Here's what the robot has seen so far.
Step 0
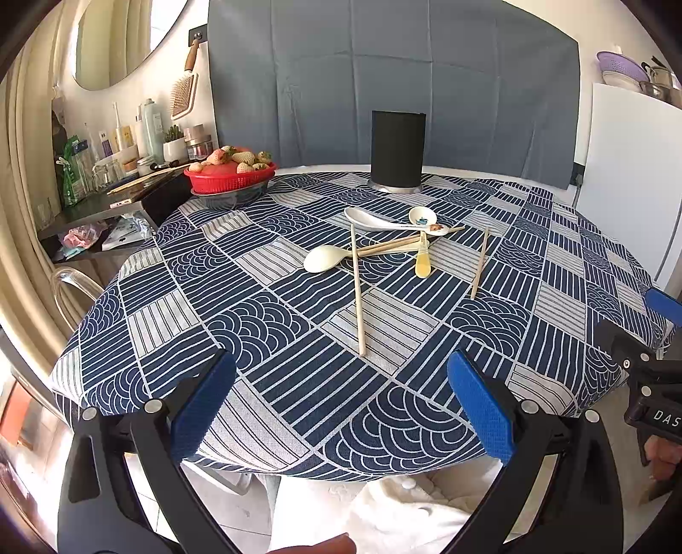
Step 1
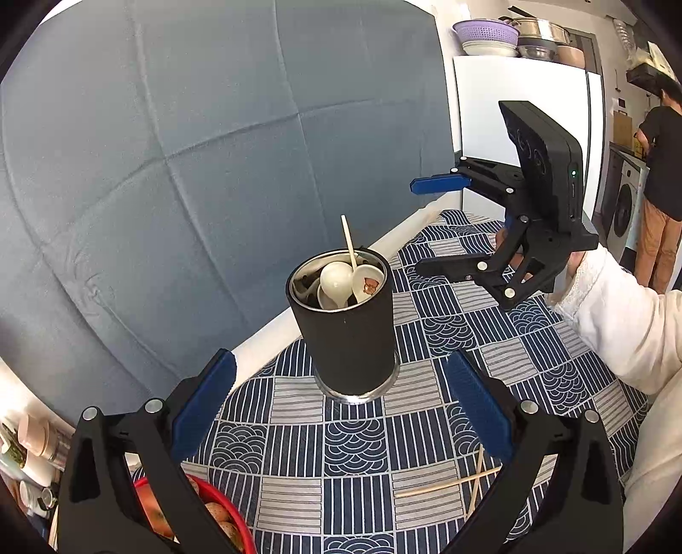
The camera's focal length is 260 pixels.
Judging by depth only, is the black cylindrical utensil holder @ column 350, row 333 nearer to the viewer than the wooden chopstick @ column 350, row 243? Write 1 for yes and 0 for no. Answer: 1
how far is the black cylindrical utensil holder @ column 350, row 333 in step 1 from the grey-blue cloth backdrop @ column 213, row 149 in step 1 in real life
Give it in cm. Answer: 27.1 centimeters
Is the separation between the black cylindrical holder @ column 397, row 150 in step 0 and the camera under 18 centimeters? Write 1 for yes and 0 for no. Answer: 0
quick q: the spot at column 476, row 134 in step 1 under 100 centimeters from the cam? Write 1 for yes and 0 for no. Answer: 1
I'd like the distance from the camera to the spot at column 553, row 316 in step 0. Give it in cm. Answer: 20.5 centimeters
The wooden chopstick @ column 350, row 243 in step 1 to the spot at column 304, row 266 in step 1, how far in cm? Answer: 5.6 centimeters
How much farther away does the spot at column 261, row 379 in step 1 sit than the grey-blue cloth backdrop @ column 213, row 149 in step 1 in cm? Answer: 8.0 centimeters
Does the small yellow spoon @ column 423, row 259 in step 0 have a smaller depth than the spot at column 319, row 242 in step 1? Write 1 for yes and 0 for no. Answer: 1
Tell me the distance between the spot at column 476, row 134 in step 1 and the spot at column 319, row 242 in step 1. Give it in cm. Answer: 70.4 centimeters
